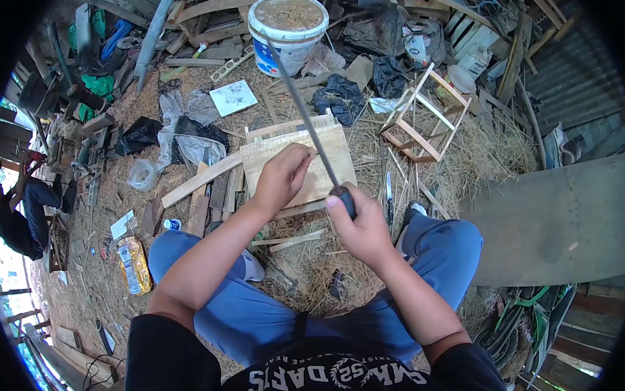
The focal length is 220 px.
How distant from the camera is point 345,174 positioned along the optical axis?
568 mm

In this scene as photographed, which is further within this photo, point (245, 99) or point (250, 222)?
point (245, 99)

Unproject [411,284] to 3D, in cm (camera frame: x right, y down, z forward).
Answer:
(15.5, 13.7, 28.9)

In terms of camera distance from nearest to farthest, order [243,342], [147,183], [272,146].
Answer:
[243,342]
[272,146]
[147,183]

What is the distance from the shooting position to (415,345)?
359 mm

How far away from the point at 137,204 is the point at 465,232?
1228 mm

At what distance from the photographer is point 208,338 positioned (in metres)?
0.330

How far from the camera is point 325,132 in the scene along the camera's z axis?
57.4 centimetres

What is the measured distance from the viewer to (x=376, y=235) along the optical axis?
286mm

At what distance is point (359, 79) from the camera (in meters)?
0.882

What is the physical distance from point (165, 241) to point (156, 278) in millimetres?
79

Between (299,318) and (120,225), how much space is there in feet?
3.261

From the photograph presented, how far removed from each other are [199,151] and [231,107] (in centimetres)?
23.3

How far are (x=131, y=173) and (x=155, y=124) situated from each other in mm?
254

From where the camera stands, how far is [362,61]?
0.888 m

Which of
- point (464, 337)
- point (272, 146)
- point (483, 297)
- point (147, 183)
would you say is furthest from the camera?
point (483, 297)

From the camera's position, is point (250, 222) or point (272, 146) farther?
point (272, 146)

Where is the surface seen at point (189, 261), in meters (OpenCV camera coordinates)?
(-0.205, 0.107, 0.302)

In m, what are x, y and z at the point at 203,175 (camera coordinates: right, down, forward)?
(-0.443, -0.085, 0.794)

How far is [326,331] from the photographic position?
16.40 inches

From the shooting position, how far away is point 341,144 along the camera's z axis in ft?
1.871

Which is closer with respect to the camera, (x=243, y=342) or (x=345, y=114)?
(x=243, y=342)

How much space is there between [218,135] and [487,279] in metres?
1.377
